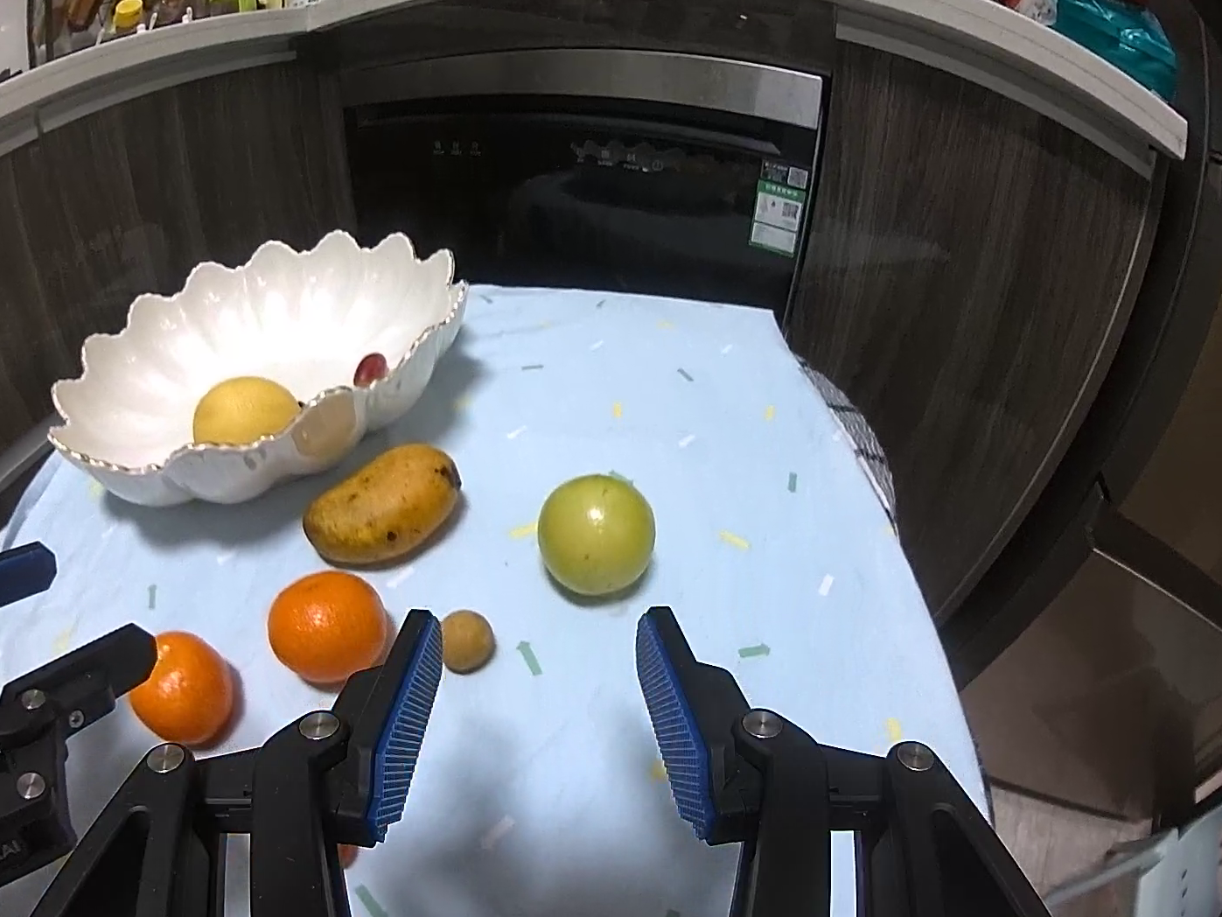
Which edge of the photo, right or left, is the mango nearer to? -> Left.
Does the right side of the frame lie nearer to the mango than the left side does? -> No.
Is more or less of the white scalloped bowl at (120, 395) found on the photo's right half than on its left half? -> Less.
